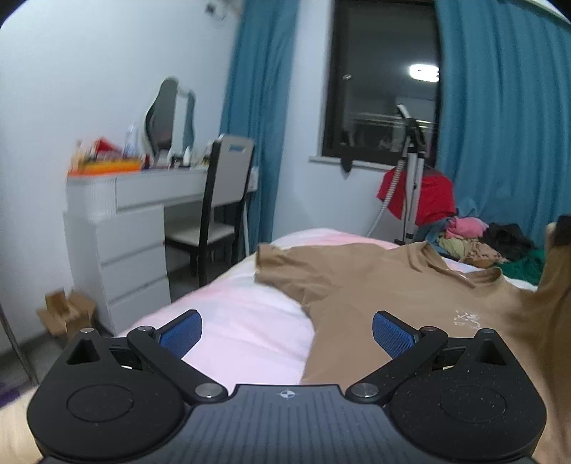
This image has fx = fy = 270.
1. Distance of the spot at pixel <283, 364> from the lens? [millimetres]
259 millimetres.
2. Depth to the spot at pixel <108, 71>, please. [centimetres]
89.6 centimetres.
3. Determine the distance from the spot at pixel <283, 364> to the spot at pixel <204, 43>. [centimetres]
194.0 centimetres.
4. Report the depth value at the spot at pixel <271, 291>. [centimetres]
42.0 centimetres.
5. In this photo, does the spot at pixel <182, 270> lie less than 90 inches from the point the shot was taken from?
Yes.
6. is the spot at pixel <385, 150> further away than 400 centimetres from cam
No.
